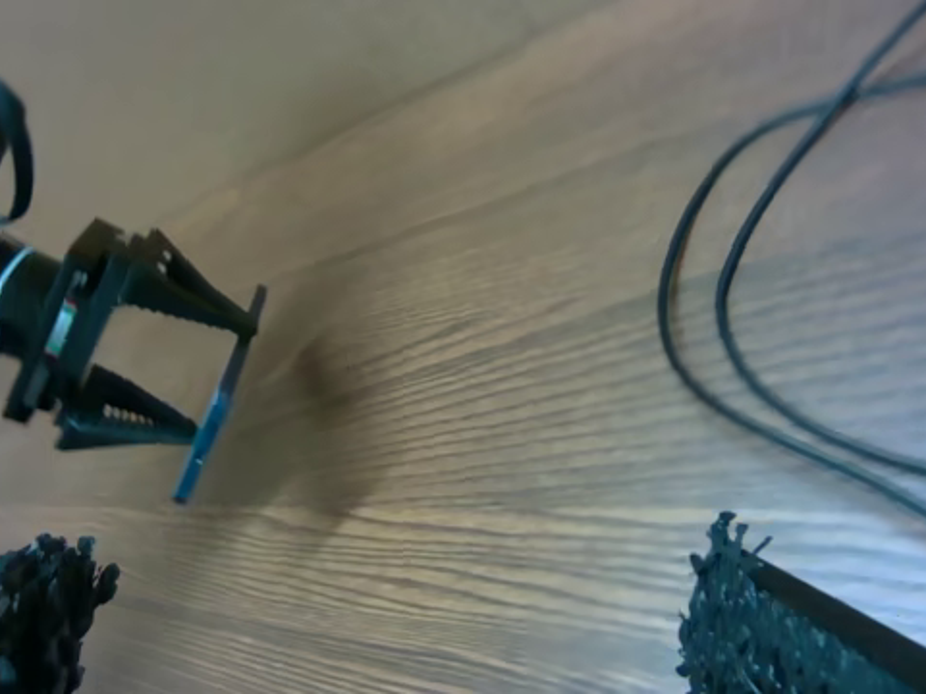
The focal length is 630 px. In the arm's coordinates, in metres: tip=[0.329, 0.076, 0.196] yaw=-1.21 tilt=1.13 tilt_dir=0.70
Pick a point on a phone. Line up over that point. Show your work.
Phone: pixel (215, 409)
Going straight down, the gripper lands at: (711, 686)
Offset right in the image ~ -0.173 m
Offset up in the image ~ 0.119 m
Image right, in the arm's axes = (cos(yaw), sin(yaw)) = (cos(-1.21), sin(-1.21)) = (0.353, -0.936)
Image up, in the arm's axes = (-sin(yaw), cos(yaw)) = (0.936, 0.353)
Move = offset right * image right + offset up * image up = -0.173 * (0.353, -0.936) + 0.119 * (0.936, 0.353) = (0.050, 0.204) m
Target = tip + move = (0.329, 0.076) + (0.050, 0.204) = (0.379, 0.280) m
Distance to move = sqrt(0.050**2 + 0.204**2) = 0.210 m
Already lined up (within 0.02 m)? 0.210 >= 0.02, so no
